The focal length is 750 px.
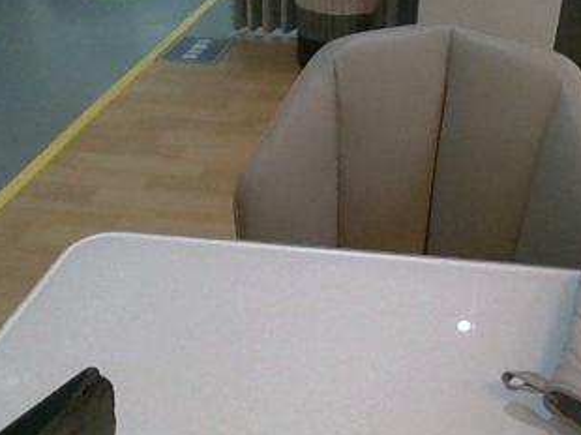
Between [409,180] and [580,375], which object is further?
[409,180]

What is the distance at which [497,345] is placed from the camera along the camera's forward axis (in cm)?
64.9

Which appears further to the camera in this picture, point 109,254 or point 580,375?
point 109,254

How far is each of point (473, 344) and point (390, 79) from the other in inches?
14.14

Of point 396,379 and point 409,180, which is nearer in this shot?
point 396,379

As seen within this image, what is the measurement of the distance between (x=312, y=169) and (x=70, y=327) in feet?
1.118

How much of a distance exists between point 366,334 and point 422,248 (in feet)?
0.985

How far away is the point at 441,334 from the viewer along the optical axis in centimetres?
66.6

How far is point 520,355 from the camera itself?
0.637 m

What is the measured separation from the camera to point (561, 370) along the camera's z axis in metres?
0.566

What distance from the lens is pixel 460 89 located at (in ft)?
2.871

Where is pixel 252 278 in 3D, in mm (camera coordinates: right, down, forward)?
(-38, 62, 761)

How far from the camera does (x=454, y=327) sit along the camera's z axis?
2.220ft

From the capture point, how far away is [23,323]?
70.0 cm

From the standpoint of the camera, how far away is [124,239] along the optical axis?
833 millimetres

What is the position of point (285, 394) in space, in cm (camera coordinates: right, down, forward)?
(-0.3, 14.4, 60.7)

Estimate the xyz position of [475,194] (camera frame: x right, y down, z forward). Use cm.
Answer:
(22.5, -2.8, 89.6)

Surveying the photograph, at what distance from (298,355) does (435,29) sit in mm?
445

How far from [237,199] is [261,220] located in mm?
42

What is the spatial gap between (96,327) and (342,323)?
224 millimetres

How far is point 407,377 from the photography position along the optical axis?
616mm
